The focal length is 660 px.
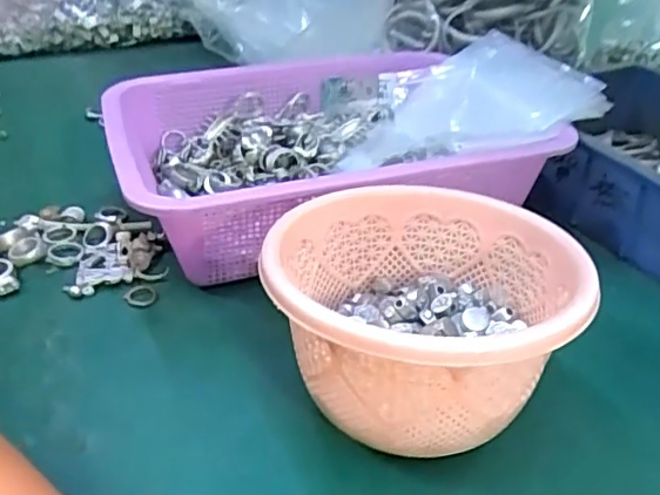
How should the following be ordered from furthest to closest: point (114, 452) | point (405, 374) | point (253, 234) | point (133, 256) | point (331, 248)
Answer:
point (133, 256)
point (253, 234)
point (331, 248)
point (114, 452)
point (405, 374)

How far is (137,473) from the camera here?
0.308 metres

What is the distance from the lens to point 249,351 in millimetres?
379

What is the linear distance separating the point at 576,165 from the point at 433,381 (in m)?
0.289

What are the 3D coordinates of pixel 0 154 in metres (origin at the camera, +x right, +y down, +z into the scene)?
(-0.297, -0.084, 0.597)

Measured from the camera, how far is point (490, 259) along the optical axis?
1.194 feet

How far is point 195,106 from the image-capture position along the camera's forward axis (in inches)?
20.87

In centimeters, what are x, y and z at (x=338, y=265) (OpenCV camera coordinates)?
(0.5, 1.0, 36.8)

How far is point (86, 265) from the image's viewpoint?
1.456 ft

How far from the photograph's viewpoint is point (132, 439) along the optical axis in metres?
0.323

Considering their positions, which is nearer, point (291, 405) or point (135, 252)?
point (291, 405)

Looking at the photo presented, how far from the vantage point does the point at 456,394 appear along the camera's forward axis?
268 mm

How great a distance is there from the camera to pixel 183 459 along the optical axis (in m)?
0.316

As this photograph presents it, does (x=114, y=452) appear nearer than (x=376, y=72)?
Yes

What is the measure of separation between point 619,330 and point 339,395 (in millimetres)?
198

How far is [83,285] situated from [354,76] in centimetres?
29.6

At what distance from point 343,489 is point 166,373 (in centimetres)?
11.9

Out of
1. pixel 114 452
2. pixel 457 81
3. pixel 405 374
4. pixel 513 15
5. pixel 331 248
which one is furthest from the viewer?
pixel 513 15

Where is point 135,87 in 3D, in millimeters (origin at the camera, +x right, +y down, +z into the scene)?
(-152, -125, 517)

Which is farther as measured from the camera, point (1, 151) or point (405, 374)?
point (1, 151)

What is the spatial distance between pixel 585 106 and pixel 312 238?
0.237 m

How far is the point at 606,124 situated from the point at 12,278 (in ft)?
1.679

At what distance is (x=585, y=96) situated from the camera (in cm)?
46.4
